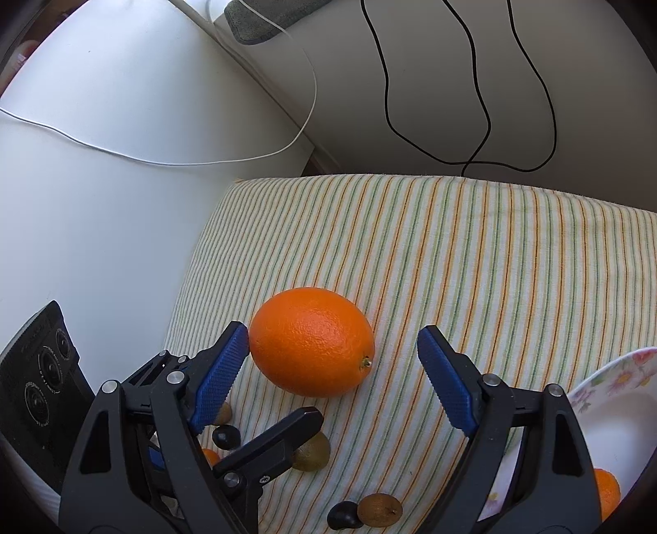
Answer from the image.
Out of the green kiwi-like fruit at pixel (312, 452) and the spot at (283, 277), the one further from the camera is the spot at (283, 277).
The large orange at pixel (312, 347) and the green kiwi-like fruit at pixel (312, 452) sit about 8 cm from each other.
From the camera's viewpoint, the closer of the large orange at pixel (312, 347) and the striped cloth at pixel (472, 255) is the large orange.
The spot at (145, 270) is farther from the camera than the spot at (359, 240) by 7 cm.
The camera is separated from the spot at (208, 293) by 25 cm.
The camera sees the spot at (182, 123) at a depth of 25 cm.
